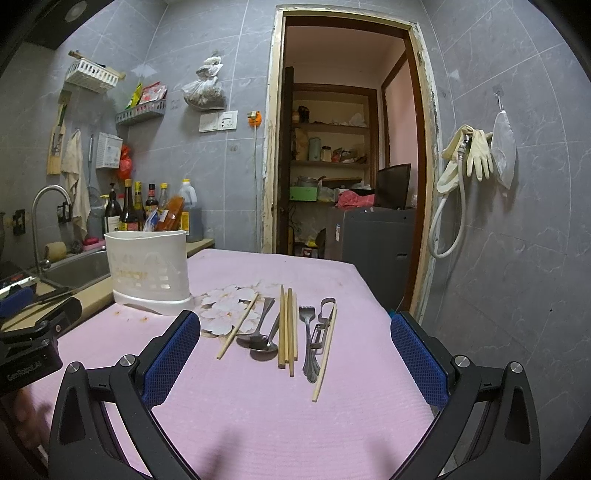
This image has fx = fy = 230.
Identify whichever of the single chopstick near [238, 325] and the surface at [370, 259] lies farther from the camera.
Probably the surface at [370, 259].
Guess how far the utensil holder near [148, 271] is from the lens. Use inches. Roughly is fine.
12 inches.
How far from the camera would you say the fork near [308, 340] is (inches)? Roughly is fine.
The camera is 11 inches from the fork near [308, 340].
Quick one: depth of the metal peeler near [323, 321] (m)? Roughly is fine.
0.32 meters.
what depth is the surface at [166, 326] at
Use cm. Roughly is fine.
Approximately 28 centimeters.
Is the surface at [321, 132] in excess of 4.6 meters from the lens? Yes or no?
No.
